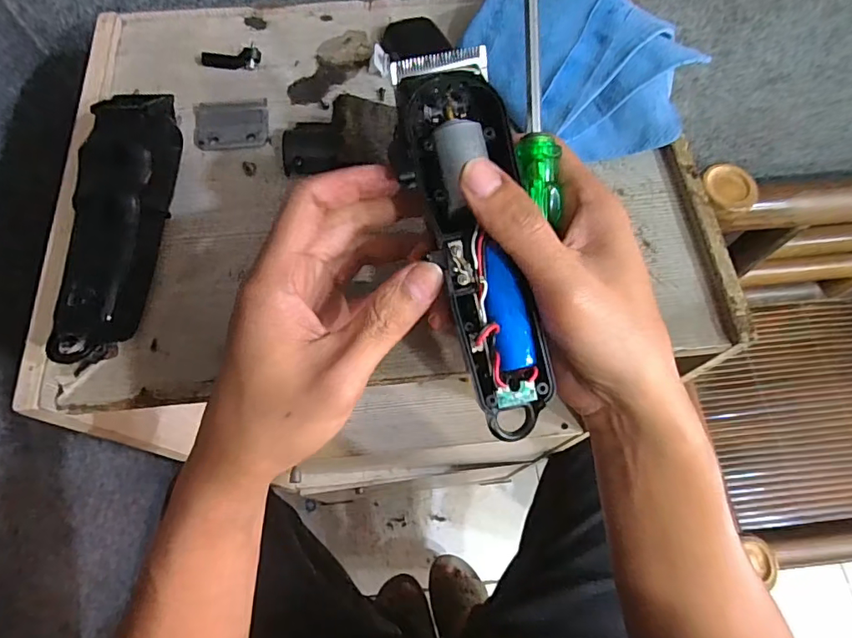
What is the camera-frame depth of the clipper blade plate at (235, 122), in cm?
34.1
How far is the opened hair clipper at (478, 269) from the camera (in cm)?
23.2
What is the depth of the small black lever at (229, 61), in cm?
35.6
